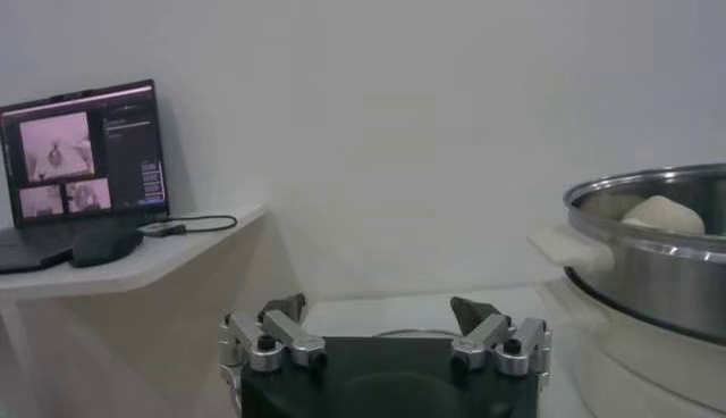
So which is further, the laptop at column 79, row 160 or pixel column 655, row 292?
laptop at column 79, row 160
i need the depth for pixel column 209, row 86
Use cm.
70.2
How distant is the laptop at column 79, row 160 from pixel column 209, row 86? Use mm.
296
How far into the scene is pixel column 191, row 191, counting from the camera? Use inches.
29.5
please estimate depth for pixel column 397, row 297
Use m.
0.716
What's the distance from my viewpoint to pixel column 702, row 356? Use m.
0.257
